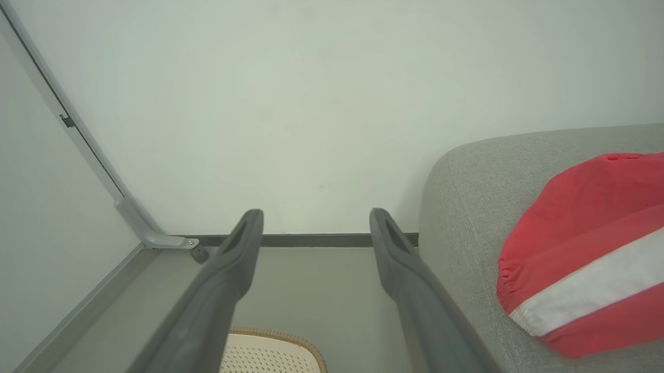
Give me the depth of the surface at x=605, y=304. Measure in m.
0.157 m

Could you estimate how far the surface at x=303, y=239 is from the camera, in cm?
79.0 cm

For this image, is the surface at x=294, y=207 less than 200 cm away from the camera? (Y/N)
Y

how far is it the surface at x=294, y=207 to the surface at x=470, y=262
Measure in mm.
509 mm

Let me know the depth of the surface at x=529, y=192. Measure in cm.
31.5 cm

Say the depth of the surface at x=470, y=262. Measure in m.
0.288 m

